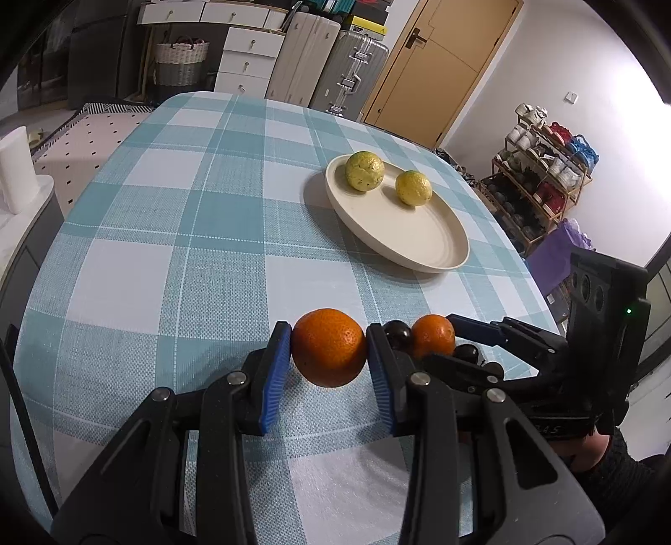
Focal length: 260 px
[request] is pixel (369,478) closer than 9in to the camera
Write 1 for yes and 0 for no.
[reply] 1
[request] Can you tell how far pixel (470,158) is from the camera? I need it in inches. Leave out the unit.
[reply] 85.9
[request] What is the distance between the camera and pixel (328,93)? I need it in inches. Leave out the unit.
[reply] 58.1
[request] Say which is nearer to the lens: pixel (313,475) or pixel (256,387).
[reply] pixel (256,387)
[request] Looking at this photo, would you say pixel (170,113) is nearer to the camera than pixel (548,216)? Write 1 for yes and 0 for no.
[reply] 1
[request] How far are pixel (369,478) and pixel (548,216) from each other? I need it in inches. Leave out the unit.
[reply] 73.7
